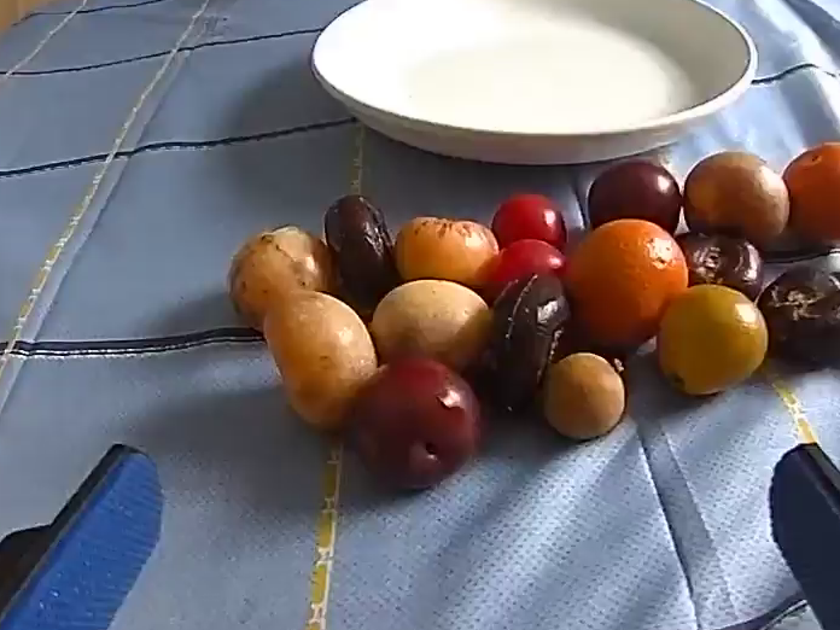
To reach where the small brown round fruit seen at (584, 396) sits, must the plate seen at (490, 63) move closer to the camera or farther from the camera? closer
Centring the small brown round fruit seen at (584, 396) horizontally in the frame: does it need to travel right or left? left
Is the small brown round fruit seen at (584, 396) thinner than 0.61 inches across? Answer yes or no. no
Seen from the wrist camera, is moving the large orange seen at (625, 275) toward the plate seen at (490, 63) a move to the right or to the left? left
